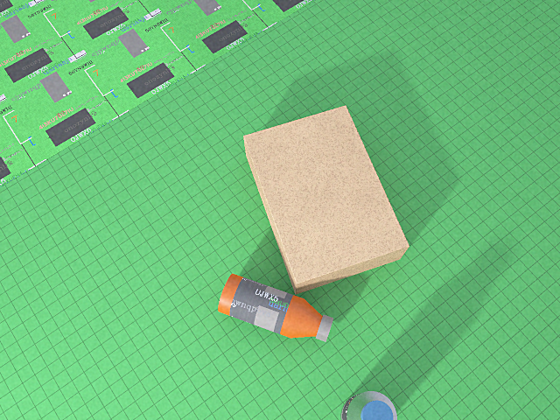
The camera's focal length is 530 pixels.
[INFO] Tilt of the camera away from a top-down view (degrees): 22°
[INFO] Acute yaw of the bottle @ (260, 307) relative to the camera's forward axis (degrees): 69°
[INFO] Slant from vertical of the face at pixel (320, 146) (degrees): 90°
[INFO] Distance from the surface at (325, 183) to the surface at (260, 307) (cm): 18 cm
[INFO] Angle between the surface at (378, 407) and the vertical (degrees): 90°
